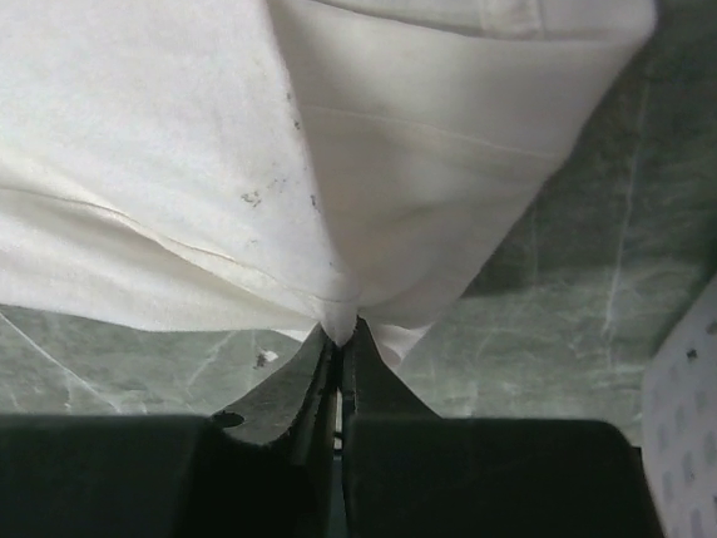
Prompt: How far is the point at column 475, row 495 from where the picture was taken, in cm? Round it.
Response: 3

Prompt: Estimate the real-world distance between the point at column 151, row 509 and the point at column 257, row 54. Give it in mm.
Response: 98

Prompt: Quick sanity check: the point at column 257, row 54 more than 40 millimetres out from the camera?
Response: Yep

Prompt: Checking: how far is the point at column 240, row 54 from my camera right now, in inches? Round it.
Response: 4

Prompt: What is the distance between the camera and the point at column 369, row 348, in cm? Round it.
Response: 11

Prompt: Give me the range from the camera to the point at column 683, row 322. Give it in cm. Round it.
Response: 14

